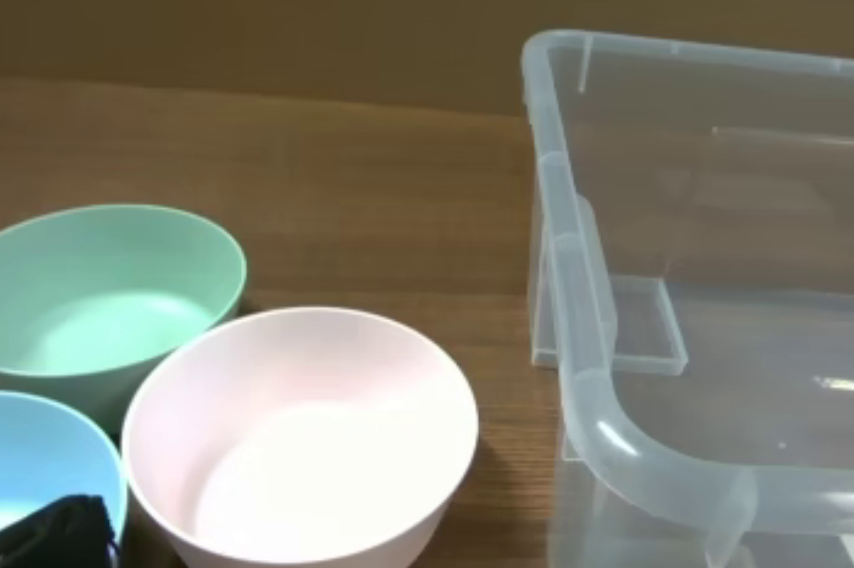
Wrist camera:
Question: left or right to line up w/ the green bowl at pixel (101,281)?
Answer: Left

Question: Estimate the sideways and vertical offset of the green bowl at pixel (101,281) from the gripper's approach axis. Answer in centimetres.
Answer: Left by 18.8 cm, then down by 10.4 cm

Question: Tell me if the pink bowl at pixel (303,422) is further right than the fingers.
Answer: No

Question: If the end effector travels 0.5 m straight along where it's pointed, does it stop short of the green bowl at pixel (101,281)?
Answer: No

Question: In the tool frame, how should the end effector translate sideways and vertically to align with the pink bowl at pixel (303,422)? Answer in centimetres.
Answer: Left by 7.8 cm, then down by 13.1 cm

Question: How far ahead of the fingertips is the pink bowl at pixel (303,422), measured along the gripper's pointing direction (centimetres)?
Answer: 18.8 cm

